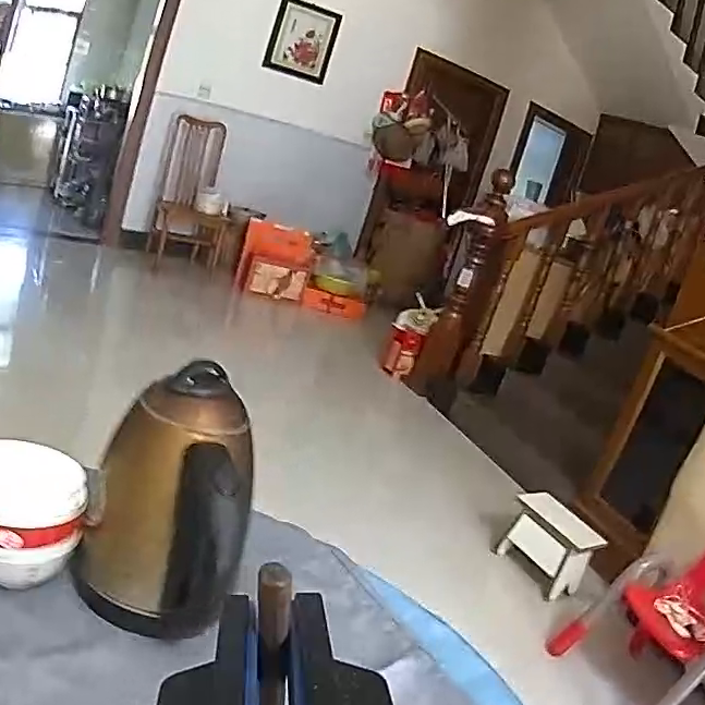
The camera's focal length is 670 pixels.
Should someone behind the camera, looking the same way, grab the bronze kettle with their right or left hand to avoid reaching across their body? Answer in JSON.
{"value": "left"}
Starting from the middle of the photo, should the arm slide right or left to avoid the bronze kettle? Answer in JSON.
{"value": "right"}
